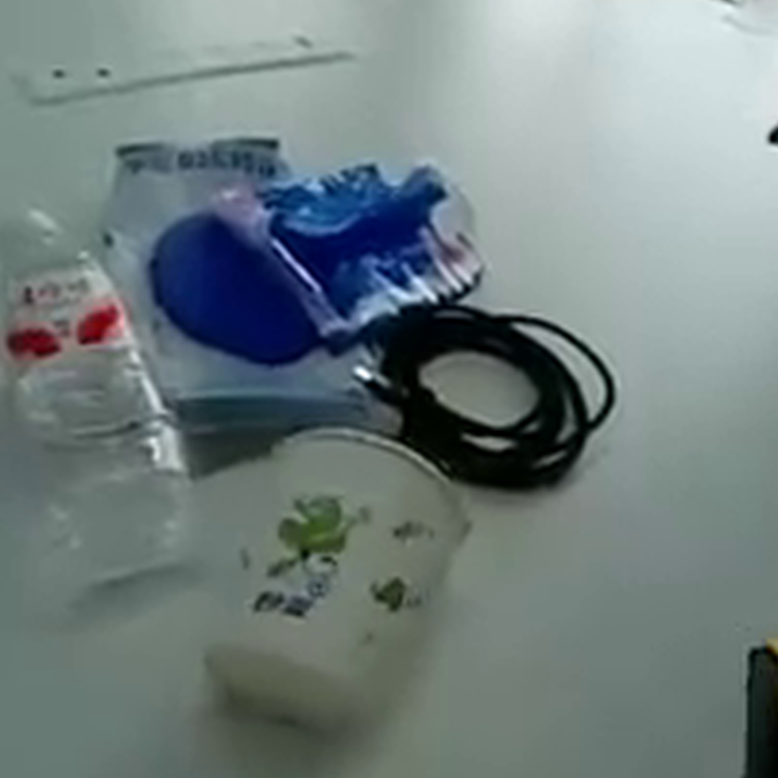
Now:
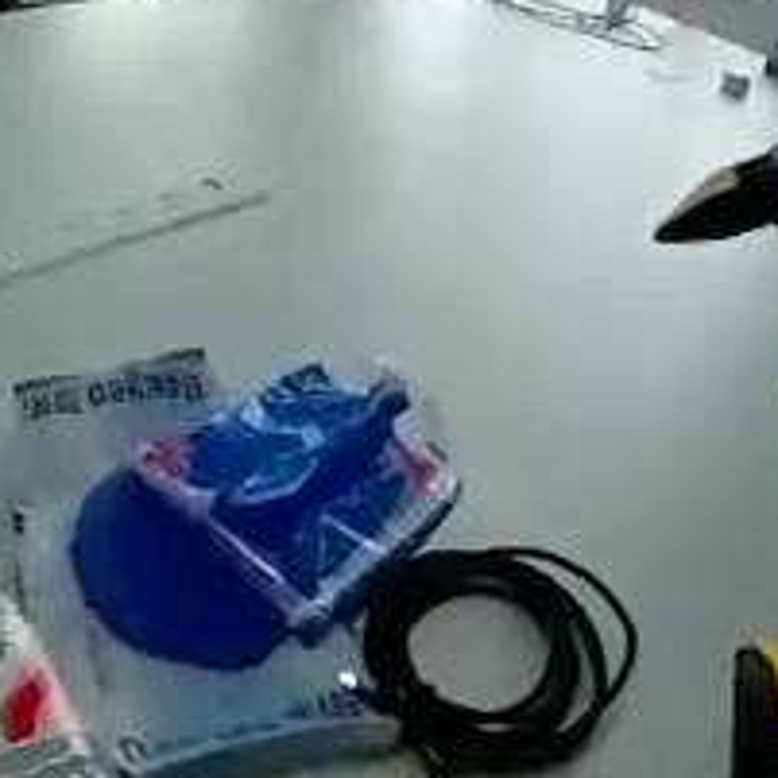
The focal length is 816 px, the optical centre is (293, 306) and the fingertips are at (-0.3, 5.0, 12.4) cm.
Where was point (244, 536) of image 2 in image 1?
[292, 253]
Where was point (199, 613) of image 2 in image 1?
[248, 317]
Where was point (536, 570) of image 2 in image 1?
[534, 341]
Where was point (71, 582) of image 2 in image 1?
[147, 286]
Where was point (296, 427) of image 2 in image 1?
[348, 197]
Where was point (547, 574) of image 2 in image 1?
[543, 344]
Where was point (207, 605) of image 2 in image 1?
[255, 313]
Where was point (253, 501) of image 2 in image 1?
[304, 230]
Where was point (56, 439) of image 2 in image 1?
[147, 189]
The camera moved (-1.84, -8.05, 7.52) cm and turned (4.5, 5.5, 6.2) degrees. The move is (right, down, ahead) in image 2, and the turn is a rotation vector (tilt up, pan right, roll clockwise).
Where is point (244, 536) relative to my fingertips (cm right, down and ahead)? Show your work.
Match in image 1: (292, 253)
Lens distortion: small
Without the rotation = (292, 253) rotated by (-4.5, -5.5, -6.2) degrees = (211, 322)
Parallax in y = 322 - 536 = -214 px
Pixels from centre = 322 - 306 = 16 px
Depth = (focal length * move down - pixels from centre * move ahead) / parallax = (816 * (-8.05) - 16 * 7.52) / (-214) = (-6568.8 - 120.32) / (-214) = -6689.12 / (-214) = 31.3 cm
Right of the camera: about -1.9 cm
Down from the camera: about 9.1 cm
From the fingertips = (right, down, depth) - fingertips = (-1.9, 9.1, 31.3) - (-0.3, 5.0, 12.4) = (-1.6, 4.1, 18.9) cm
Would closing now pinch that exact spot? no
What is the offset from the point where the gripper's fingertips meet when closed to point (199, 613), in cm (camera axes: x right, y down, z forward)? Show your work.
Match in image 1: (248, 317)
Lens distortion: too large to triangulate
Depth by eye: about 29.8 cm
Right of the camera: about -3.6 cm
Down from the camera: about 11.9 cm
From the fingertips = (right, down, depth) - fingertips = (-3.6, 11.9, 29.8) - (-0.3, 5.0, 12.4) = (-3.3, 6.9, 17.4) cm
Would closing now pinch that exact spot? no
